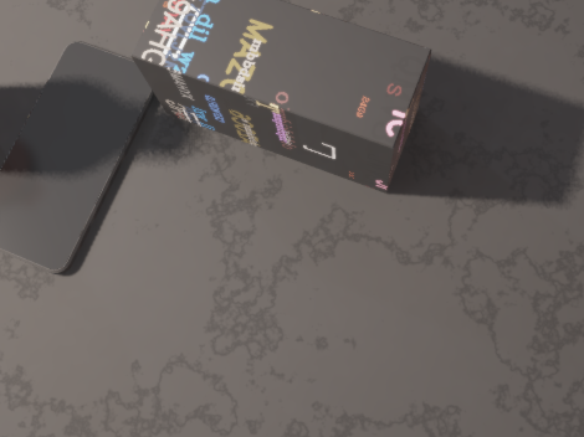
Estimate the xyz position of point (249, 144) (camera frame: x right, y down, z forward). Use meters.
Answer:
(-0.029, -0.050, 0.521)

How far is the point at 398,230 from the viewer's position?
50.0 centimetres

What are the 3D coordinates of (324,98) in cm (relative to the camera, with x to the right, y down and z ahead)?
(1.8, -6.7, 42.4)

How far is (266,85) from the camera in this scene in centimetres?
42.9

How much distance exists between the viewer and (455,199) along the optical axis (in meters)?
0.502

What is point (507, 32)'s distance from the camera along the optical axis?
1.727ft

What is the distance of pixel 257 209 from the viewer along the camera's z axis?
51.0cm

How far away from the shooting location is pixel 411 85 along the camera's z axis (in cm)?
42.3

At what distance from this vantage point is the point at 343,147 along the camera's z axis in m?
0.447

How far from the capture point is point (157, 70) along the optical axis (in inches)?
17.55

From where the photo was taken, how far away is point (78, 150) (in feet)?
1.705
